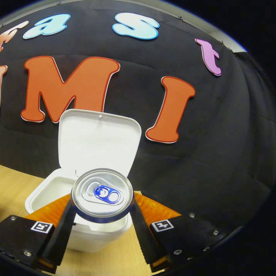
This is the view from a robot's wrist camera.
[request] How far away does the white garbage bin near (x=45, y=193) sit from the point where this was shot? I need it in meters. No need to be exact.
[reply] Approximately 0.18 meters
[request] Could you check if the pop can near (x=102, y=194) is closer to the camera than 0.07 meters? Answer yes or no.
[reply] No
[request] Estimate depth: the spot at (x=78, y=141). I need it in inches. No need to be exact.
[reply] Approximately 10 inches
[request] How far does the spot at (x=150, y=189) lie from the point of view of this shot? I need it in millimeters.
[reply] Approximately 627 millimeters
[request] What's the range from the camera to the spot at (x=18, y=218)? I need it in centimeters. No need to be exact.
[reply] Approximately 4 centimeters
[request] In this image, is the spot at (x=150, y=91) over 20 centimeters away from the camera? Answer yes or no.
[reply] Yes
